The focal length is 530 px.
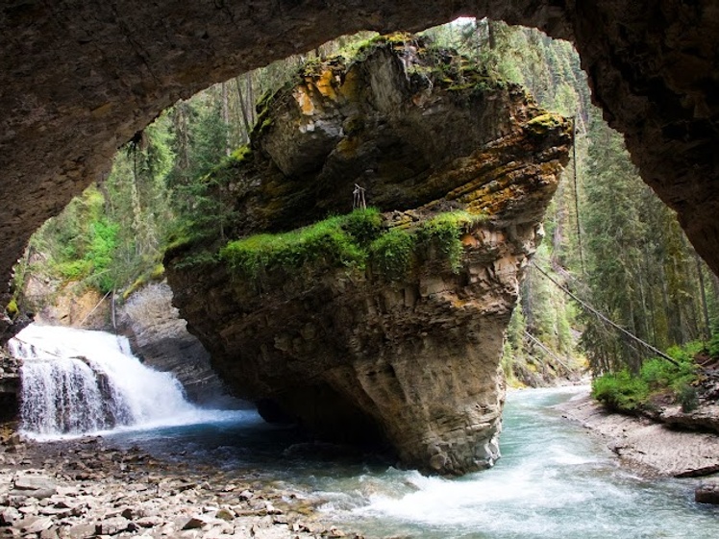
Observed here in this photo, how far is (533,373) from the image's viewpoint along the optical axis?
37.6 metres

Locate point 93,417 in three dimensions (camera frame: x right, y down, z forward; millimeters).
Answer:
(-10408, 5797, 20812)

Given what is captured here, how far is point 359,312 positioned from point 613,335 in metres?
17.3

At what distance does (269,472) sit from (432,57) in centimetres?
1085

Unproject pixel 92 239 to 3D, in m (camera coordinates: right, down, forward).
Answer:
(-18.63, -2.08, 37.12)

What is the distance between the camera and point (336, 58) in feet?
47.5

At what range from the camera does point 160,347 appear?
25.6m

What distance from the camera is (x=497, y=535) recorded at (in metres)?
8.64

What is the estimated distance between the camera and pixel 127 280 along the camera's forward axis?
29297 millimetres

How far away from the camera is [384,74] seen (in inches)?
519

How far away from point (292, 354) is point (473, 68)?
8.78 meters

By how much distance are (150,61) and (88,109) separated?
2.93 feet

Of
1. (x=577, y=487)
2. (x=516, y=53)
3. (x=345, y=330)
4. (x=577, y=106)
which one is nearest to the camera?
(x=577, y=487)

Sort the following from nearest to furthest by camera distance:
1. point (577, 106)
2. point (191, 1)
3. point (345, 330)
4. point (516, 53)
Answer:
point (191, 1)
point (345, 330)
point (516, 53)
point (577, 106)

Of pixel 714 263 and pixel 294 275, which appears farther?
pixel 294 275

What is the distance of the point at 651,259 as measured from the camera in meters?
25.3

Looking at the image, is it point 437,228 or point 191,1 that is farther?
point 437,228

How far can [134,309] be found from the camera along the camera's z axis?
88.2 ft

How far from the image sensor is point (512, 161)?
41.7 ft

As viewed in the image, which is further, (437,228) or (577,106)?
(577,106)

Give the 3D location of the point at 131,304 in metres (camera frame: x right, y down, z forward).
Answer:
(-11.65, 1.77, 27.11)

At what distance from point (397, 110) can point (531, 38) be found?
8.32 meters

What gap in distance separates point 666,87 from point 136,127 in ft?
16.9
